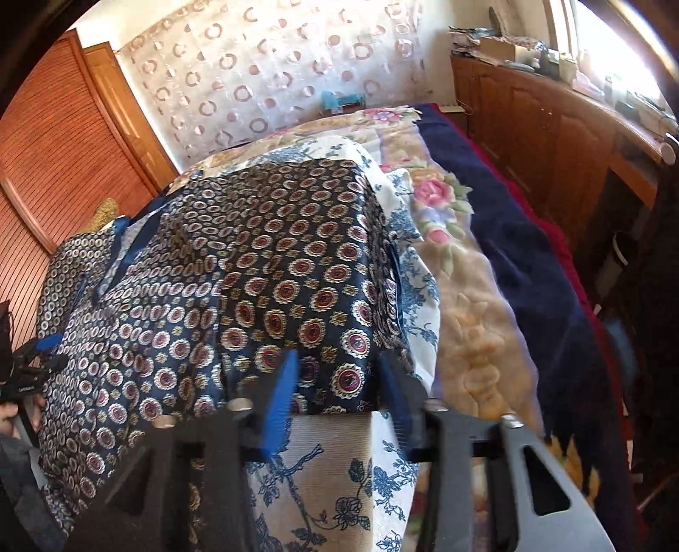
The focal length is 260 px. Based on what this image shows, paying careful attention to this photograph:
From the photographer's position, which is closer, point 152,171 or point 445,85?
point 152,171

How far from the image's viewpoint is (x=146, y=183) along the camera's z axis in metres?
1.077

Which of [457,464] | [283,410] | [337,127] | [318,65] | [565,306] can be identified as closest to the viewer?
[457,464]

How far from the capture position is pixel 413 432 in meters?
0.067

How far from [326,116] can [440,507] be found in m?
2.013

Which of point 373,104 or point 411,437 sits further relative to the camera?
point 373,104

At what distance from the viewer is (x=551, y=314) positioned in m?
0.322

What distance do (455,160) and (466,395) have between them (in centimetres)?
65.0

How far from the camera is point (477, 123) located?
137.8 centimetres

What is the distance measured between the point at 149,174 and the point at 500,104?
2.013 m

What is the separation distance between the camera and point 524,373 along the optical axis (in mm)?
296

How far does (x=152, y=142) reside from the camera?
5.245 ft

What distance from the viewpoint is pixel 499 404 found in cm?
28.8

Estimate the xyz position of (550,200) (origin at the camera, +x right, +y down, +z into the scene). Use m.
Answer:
(1.045, -0.441, 0.925)

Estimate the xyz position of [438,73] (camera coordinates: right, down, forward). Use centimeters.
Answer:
(75.5, -161.3, 136.2)

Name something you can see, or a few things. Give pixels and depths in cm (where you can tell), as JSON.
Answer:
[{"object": "navy blanket", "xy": [531, 255]}, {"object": "wooden slatted wall", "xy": [55, 149]}, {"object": "floral blanket", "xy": [467, 297], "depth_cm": 39.2}, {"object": "wooden cabinet", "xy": [548, 125]}]

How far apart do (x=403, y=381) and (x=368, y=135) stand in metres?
1.029

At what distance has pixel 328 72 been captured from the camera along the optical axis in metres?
1.417
